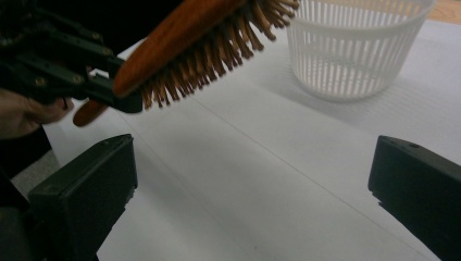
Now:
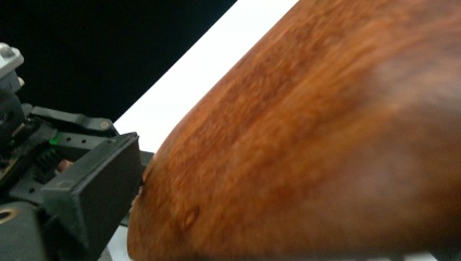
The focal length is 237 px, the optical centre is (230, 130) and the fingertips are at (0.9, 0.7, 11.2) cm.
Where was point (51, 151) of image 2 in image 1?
[49, 42]
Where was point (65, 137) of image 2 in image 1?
[63, 35]
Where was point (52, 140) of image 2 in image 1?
[52, 34]
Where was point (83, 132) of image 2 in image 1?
[77, 35]
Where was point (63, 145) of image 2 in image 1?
[60, 39]
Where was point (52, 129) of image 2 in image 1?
[53, 26]
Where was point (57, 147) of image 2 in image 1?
[54, 40]
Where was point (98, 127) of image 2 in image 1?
[90, 36]
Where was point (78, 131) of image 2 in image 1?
[74, 34]
